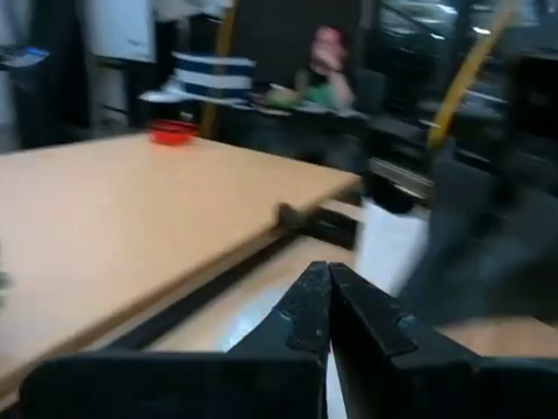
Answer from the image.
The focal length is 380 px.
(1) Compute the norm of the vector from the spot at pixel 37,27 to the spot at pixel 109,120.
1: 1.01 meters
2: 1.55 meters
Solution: 1
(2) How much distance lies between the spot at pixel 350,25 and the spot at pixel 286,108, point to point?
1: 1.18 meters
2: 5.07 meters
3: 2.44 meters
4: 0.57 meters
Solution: 4
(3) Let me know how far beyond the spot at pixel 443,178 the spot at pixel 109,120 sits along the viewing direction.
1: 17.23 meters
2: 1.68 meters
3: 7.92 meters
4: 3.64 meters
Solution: 4
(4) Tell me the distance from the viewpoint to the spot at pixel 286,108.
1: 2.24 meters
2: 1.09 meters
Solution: 1
